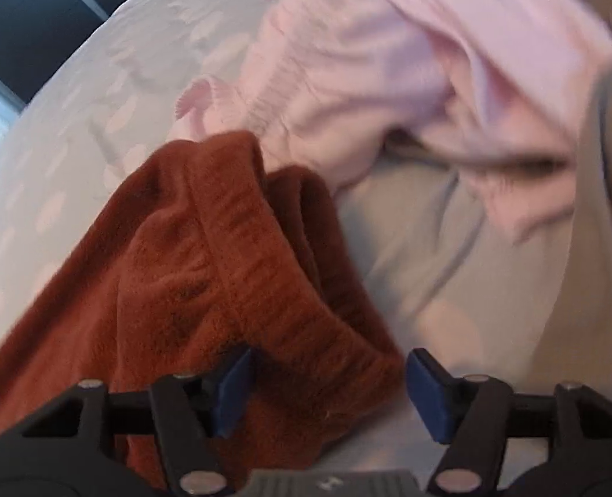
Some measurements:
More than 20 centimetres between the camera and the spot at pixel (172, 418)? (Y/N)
N
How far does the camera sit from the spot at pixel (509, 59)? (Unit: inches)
The spot at pixel (509, 59) sits about 6.0 inches away.
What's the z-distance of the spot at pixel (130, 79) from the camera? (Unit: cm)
Close to 62.6 centimetres.
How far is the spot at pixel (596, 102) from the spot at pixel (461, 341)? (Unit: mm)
It's about 120 millimetres.
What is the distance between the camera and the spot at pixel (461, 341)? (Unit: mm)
189 millimetres, roughly.
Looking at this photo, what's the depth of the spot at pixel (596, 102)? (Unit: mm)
Approximately 124 millimetres.
